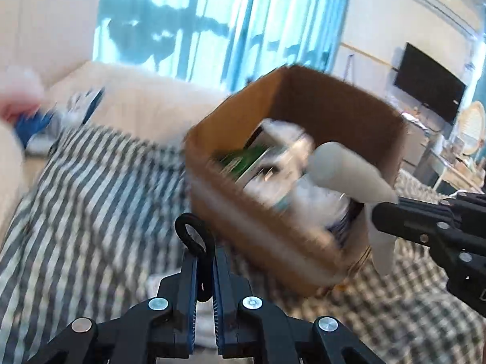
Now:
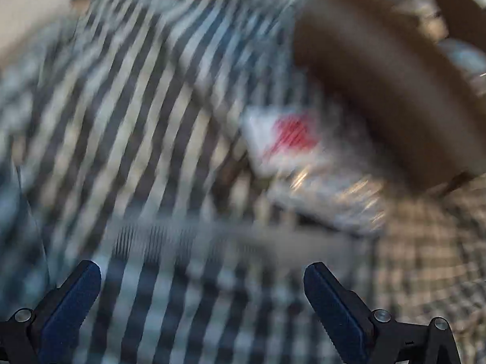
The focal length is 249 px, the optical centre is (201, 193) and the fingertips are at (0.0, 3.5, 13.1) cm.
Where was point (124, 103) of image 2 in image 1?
[71, 283]
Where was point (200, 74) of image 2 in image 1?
[117, 253]
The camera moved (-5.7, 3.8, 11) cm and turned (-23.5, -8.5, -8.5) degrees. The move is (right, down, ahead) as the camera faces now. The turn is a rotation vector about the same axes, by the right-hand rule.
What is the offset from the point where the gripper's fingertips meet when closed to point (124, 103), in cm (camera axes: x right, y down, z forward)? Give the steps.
Same point in image 1: (71, 283)
Lens distortion: too large to triangulate
Depth by eye ≈ 15.6 cm
Right of the camera ≈ -5.2 cm
Down from the camera ≈ -6.2 cm
From the fingertips = (right, down, depth) − fingertips = (-5.2, -6.2, 15.6) − (0.0, 3.5, 13.1) = (-5.2, -9.7, 2.5) cm
Is that point where the fingertips would close? no
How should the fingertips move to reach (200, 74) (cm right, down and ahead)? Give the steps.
Same point in image 1: (117, 253)
Lens distortion: too large to triangulate
Depth by eye ≈ 17.7 cm
Right of the camera ≈ -0.1 cm
Down from the camera ≈ -9.3 cm
From the fingertips = (right, down, depth) − fingertips = (-0.1, -9.3, 17.7) − (0.0, 3.5, 13.1) = (-0.1, -12.8, 4.6) cm
Is that point where the fingertips would close? no
